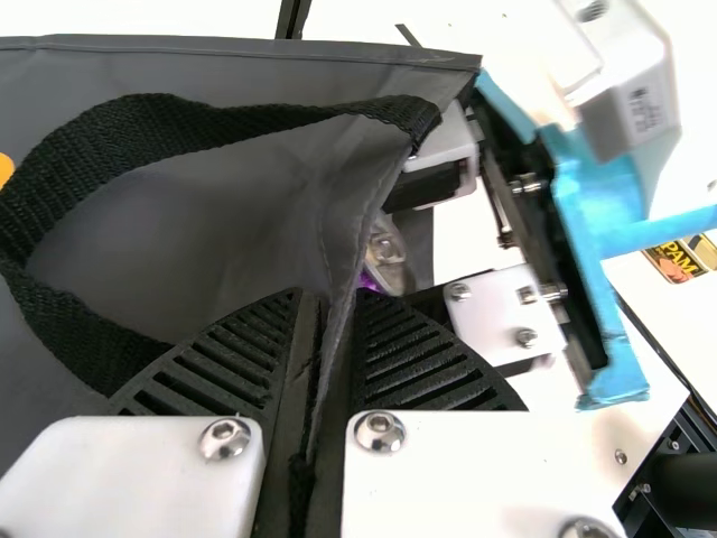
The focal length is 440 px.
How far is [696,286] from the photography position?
58.7 centimetres

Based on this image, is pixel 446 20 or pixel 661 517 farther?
pixel 446 20

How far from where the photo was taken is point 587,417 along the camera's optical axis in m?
0.44

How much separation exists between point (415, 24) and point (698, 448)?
0.63 m

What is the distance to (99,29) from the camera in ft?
1.22

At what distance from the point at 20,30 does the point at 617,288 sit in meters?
0.65

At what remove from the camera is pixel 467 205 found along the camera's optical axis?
50.1cm

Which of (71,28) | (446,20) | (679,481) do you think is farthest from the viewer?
(446,20)

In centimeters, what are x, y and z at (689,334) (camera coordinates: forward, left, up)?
(54.1, -41.4, -9.1)

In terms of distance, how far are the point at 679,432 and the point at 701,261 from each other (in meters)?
0.21

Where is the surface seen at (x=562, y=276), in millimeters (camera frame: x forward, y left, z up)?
(150, -70, -5)

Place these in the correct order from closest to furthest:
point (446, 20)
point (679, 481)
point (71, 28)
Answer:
point (71, 28) → point (679, 481) → point (446, 20)

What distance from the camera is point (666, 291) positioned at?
55.9cm

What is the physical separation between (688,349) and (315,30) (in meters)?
0.60

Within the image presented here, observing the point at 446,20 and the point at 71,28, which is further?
the point at 446,20

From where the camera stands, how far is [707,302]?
0.58 m

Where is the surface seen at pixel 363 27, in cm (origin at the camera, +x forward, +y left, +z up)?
(56.9, -0.6, 30.8)

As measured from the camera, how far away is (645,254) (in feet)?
1.88

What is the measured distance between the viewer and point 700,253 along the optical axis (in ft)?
1.78

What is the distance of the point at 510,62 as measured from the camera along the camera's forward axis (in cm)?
66.2

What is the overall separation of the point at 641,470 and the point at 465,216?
0.31 metres

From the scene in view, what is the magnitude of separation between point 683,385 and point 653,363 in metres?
0.05
